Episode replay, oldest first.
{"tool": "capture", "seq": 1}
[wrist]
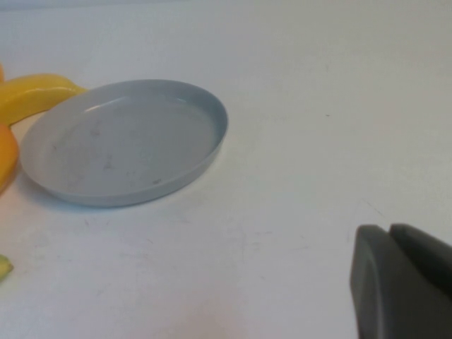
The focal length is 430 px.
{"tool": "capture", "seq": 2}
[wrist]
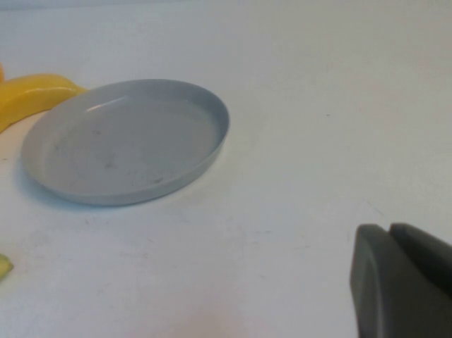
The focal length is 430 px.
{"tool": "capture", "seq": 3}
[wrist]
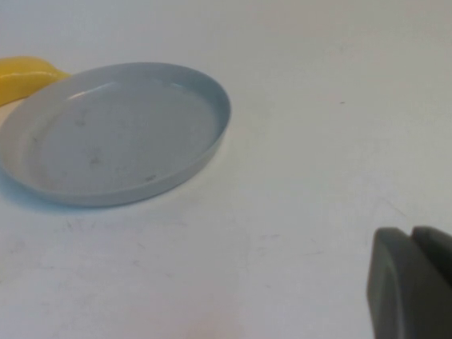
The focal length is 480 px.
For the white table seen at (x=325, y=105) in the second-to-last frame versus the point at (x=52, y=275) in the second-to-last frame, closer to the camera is the point at (x=52, y=275) in the second-to-last frame.
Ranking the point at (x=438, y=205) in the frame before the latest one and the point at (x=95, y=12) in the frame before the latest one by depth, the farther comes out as the point at (x=95, y=12) in the frame before the latest one.
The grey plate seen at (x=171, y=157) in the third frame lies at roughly 38.9 centimetres from the camera.
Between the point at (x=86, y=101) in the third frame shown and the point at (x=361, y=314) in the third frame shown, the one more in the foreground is the point at (x=361, y=314) in the third frame shown.
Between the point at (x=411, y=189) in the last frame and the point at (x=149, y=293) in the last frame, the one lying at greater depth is the point at (x=411, y=189) in the last frame.
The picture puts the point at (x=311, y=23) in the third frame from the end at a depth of 65.1 centimetres.
